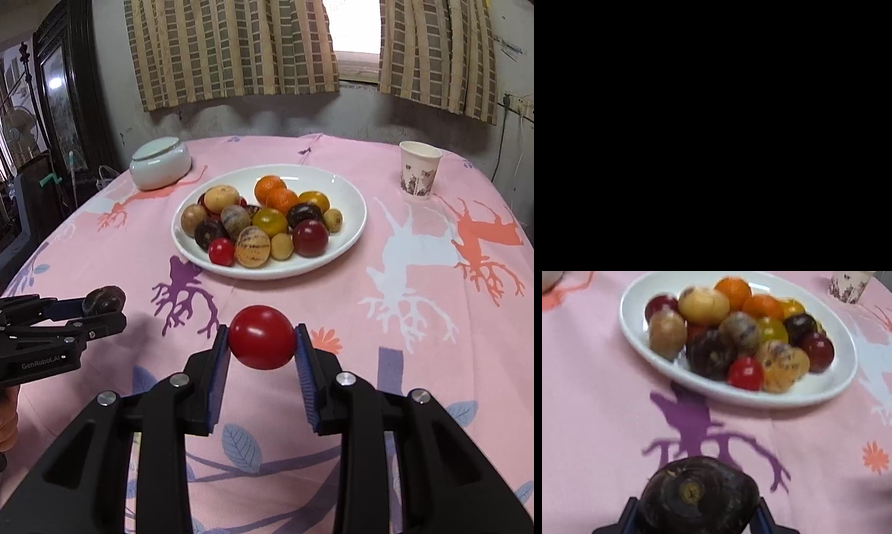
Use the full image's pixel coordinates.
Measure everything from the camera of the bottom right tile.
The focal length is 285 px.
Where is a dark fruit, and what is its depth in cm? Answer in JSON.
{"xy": [698, 509], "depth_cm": 10.3}
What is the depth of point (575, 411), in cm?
21.2
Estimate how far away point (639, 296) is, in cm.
28.5
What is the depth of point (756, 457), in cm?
21.0
